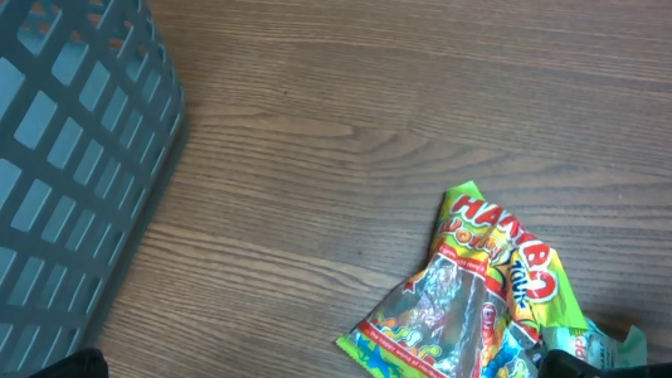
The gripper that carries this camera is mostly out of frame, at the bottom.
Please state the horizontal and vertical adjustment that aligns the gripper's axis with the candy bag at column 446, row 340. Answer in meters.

The alignment correction needed for the candy bag at column 446, row 340 in the tool frame is 0.084m to the right and 0.111m down.

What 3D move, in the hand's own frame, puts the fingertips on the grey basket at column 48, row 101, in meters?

It's 0.131m to the left, 0.041m up and 0.133m forward in the gripper's frame.

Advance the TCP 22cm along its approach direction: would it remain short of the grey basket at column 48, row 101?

Nope

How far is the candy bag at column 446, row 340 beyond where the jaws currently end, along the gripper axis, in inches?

Roughly 5.4in.

